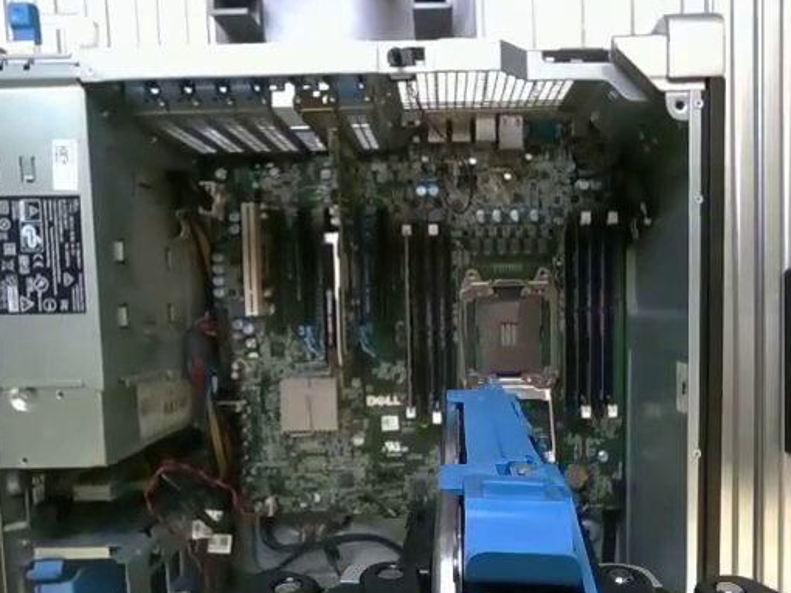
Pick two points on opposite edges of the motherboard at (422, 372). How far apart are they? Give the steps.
Actual size ≈ 27.9 cm
Edge pixels: (411, 145), (428, 496)
Size in pixels = √((428 − 411)² + (496 − 145)²) = 351 px
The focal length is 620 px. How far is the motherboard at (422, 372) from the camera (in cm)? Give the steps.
Depth = focal length × actual size / size in pixels = 620 × 27.9 / 351 = 49.3 cm
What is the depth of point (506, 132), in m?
0.445
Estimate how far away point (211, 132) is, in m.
0.413
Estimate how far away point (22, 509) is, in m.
0.370
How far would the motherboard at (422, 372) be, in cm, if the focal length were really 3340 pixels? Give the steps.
Depth = focal length × actual size / size in pixels = 3340 × 27.9 / 351 = 265.5 cm
